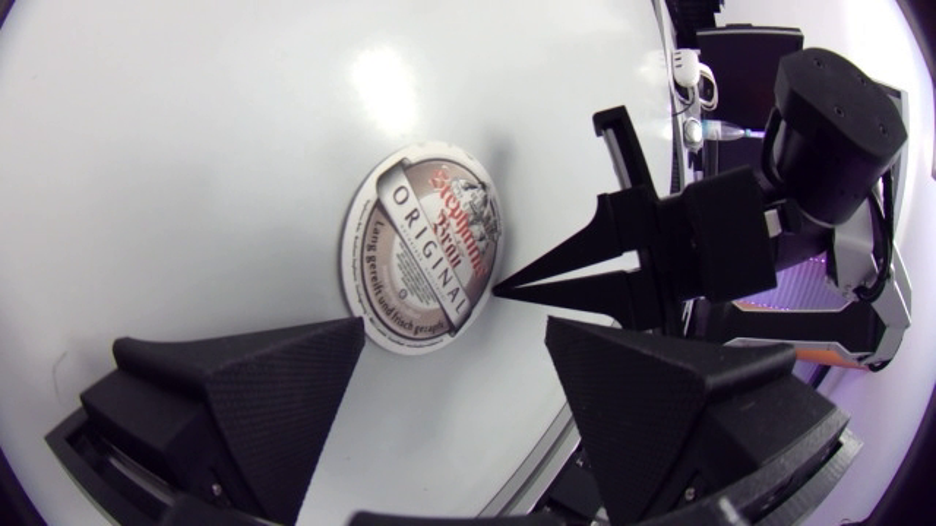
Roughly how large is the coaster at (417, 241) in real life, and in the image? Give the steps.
Real span ≈ 9.7 cm
Opposite edges: (388, 350), (450, 145)
Span in pixels = sqrt((450 - 388)^2 + (350 - 145)^2) = 214 px
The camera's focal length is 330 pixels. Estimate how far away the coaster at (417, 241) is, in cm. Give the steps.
Distance = focal length * real span / span in pixels = 330 * 9.7 / 214 = 15.0 cm
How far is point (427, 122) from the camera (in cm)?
14.3
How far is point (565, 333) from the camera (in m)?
0.095
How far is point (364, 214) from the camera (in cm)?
12.3
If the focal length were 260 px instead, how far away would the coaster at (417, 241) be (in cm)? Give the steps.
Distance = focal length * real span / span in pixels = 260 * 9.7 / 214 = 11.8 cm
